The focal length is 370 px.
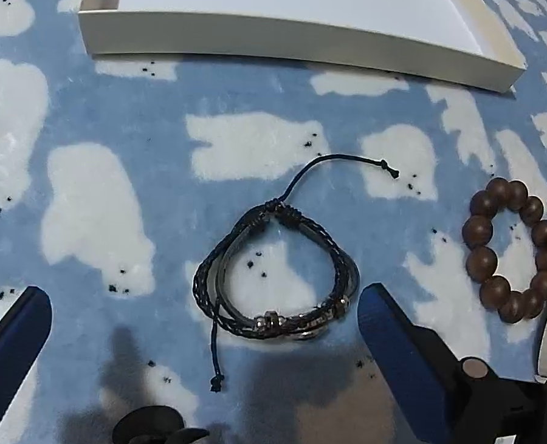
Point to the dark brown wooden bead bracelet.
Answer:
(513, 251)

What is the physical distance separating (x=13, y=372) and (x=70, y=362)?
0.069 meters

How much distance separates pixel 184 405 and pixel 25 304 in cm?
8.6

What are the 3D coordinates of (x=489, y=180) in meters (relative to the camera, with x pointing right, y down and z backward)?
(0.152, -0.024, -0.229)

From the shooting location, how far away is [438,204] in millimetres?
210

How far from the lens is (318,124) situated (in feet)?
0.681

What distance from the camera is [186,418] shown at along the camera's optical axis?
142mm

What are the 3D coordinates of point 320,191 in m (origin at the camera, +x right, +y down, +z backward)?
(0.025, -0.015, -0.193)

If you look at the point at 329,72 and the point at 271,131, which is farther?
the point at 329,72

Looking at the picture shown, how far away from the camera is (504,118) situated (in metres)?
0.259

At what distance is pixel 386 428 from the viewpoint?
0.524 ft

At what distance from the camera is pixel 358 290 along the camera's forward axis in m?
0.180

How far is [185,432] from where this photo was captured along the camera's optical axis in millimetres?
111

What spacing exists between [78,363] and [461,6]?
41.5cm

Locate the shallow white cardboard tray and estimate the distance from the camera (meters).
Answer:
[264,32], 0.193 meters

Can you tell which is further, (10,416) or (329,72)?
(329,72)

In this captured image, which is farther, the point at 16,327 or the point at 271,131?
the point at 271,131

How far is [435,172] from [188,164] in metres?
0.149

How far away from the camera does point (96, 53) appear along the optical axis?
18.7 cm
